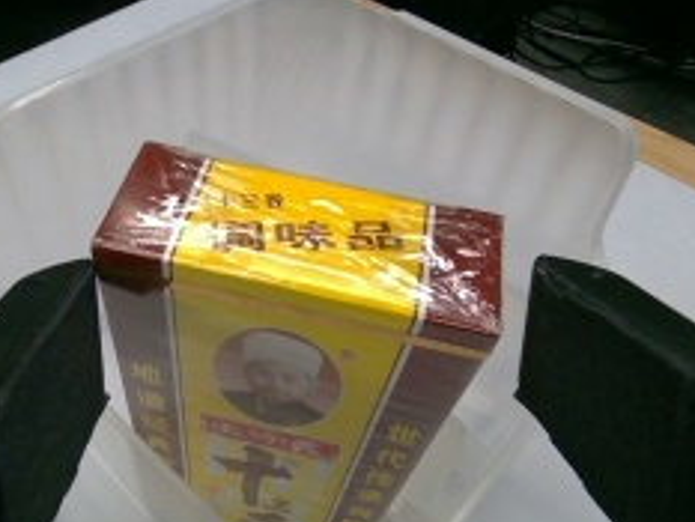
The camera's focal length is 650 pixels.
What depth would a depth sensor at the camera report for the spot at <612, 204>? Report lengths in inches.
8
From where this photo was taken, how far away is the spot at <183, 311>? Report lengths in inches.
4
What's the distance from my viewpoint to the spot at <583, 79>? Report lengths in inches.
63
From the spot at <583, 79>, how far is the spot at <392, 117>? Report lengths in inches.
60
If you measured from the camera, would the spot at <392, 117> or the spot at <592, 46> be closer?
spot at <392, 117>
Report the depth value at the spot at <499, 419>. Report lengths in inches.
9
